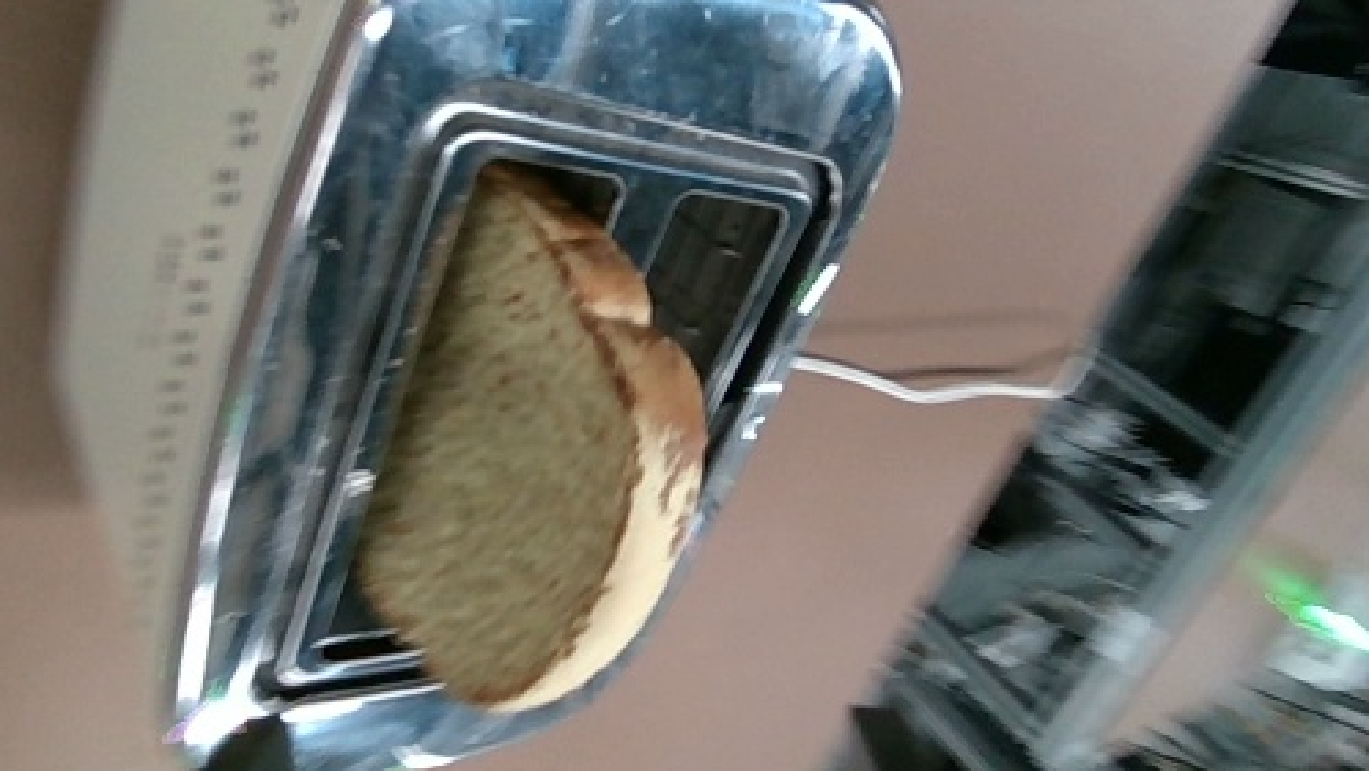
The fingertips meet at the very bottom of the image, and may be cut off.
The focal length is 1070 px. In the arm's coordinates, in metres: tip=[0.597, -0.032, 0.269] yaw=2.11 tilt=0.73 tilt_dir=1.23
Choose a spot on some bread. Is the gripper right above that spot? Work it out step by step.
Bread: at (533, 445)
Going straight down, the gripper lands at: (377, 416)
Offset right in the picture ≈ 0.023 m
Offset up in the picture ≈ 0.003 m
Picture right, in the arm's axes = (cos(yaw), sin(yaw)) = (cos(2.11), sin(2.11)) = (-0.513, 0.858)
Picture up, in the arm's axes = (-sin(yaw), cos(yaw)) = (-0.858, -0.513)
Move = offset right × picture right + offset up × picture up = 0.023 × (-0.513, 0.858) + 0.003 × (-0.858, -0.513) = (-0.014, 0.018) m
Target = tip + move = (0.597, -0.032) + (-0.014, 0.018) = (0.583, -0.014) m
Distance to move = √((-0.014)² + 0.018²) = 0.023 m
Lined up (within 0.02 m)? 0.023 ≥ 0.02, so no
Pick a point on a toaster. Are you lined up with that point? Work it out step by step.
Toaster: at (253, 240)
Going straight down, the gripper lands at: (377, 416)
Offset right in the picture ≈ -0.013 m
Offset up in the picture ≈ 0.042 m
Picture right, in the arm's axes = (cos(yaw), sin(yaw)) = (cos(2.11), sin(2.11)) = (-0.513, 0.858)
Picture up, in the arm's axes = (-sin(yaw), cos(yaw)) = (-0.858, -0.513)
Move = offset right × picture right + offset up × picture up = -0.013 × (-0.513, 0.858) + 0.042 × (-0.858, -0.513) = (-0.029, -0.033) m
Target = tip + move = (0.597, -0.032) + (-0.029, -0.033) = (0.568, -0.065) m
Distance to move = √((-0.029)² + (-0.033)²) = 0.044 m
Lined up (within 0.02 m)? 0.044 ≥ 0.02, so no
